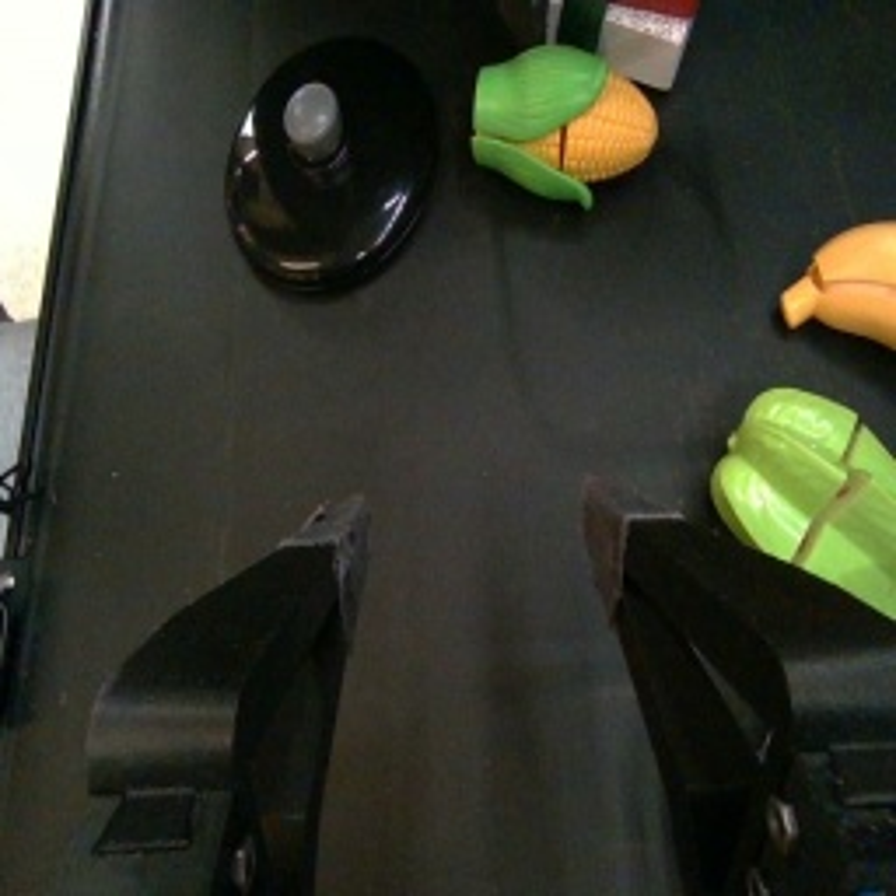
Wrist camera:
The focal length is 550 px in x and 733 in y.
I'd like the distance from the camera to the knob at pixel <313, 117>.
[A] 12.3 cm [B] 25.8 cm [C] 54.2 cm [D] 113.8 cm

B

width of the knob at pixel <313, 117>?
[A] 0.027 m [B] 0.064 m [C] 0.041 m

A

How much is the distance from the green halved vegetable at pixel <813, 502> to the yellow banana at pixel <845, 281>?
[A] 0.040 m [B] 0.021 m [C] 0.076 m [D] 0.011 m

C

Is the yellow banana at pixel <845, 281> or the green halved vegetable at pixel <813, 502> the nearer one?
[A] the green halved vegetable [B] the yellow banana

A

